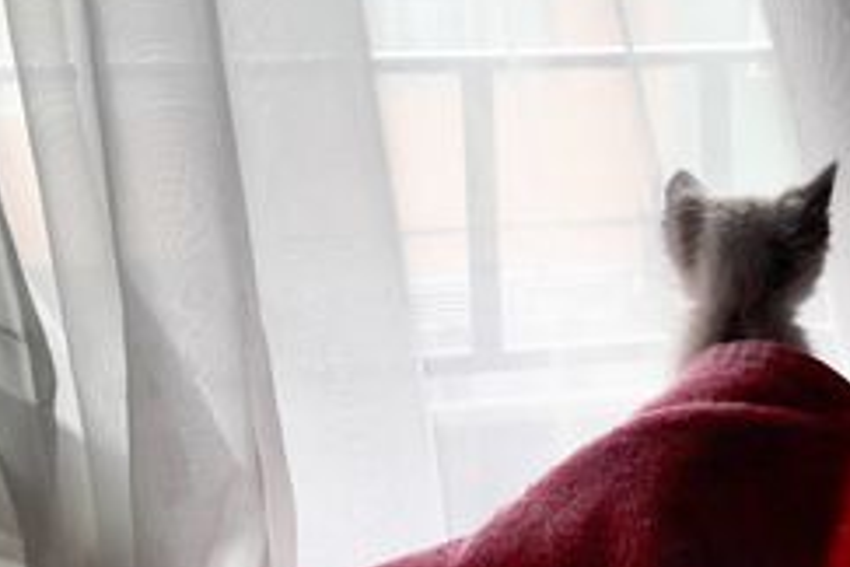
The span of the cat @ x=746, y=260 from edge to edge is 9.0 centimeters.
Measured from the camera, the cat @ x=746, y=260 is 64.5 centimeters away.
